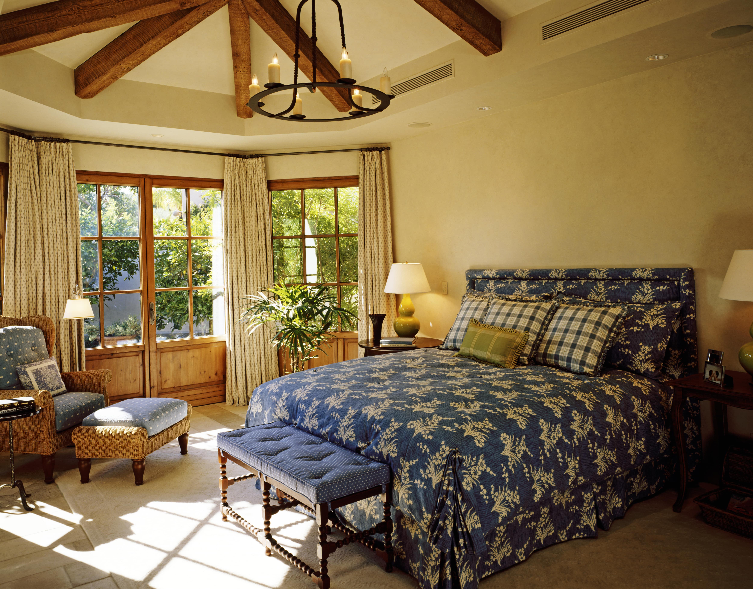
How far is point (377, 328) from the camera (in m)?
5.02
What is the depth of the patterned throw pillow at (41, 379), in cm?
399.4
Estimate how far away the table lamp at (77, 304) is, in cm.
443.8
